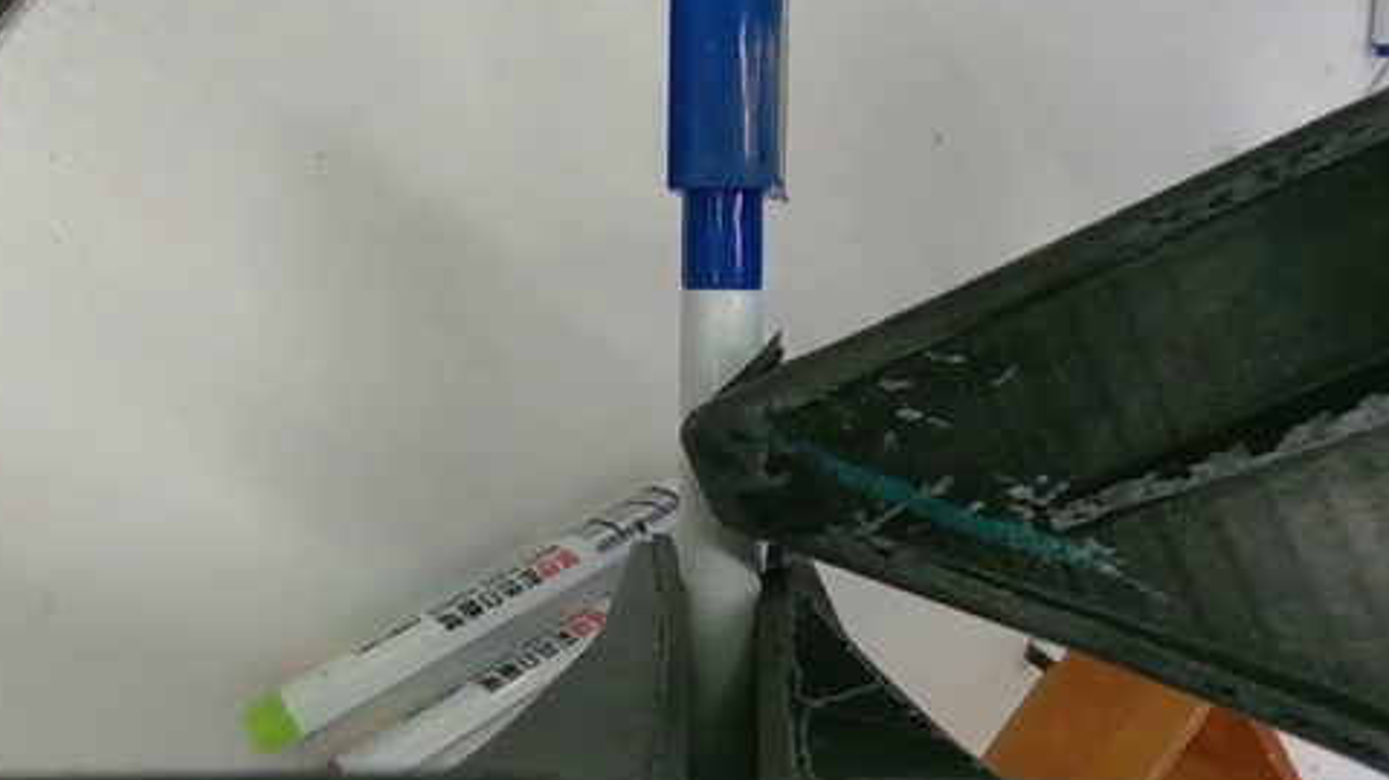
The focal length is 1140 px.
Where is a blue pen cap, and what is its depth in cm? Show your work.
Position in the image: (723, 1)
Endpoints: (671, 75), (784, 75)
Size in the image = 784 - 671 = 113 px
Physical size ~ 1.2 cm
Distance from the camera = focal length * physical size / size in the image = 1140 * 1.2 / 113 = 12.1 cm
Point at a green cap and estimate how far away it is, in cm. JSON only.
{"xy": [271, 726], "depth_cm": 20.4}
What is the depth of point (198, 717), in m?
0.20
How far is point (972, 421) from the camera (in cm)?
10.7
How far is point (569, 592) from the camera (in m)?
0.24
